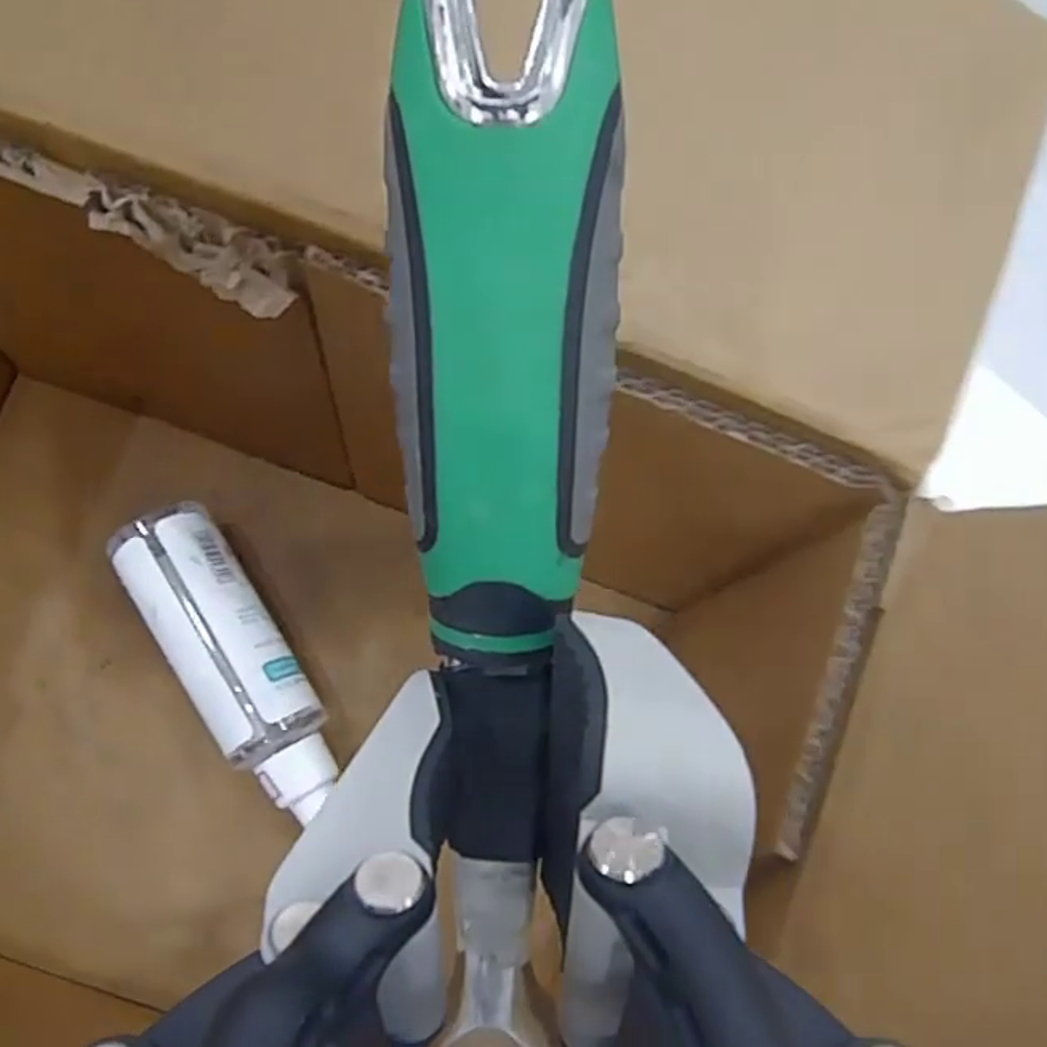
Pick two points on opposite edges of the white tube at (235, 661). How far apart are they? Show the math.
Real span: about 3.8 cm
Endpoints: (186, 691), (281, 635)
Span in pixels = sqrt((281 - 186)^2 + (691 - 635)^2) = 110 px
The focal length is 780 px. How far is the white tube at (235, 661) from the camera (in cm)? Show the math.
Distance from the camera = focal length * real span / span in pixels = 780 * 3.8 / 110 = 26.9 cm
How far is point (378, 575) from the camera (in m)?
0.316
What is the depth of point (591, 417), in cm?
9.5
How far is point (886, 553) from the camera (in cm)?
18.4
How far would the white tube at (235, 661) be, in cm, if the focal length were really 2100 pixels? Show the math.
Distance from the camera = focal length * real span / span in pixels = 2100 * 3.8 / 110 = 72.5 cm
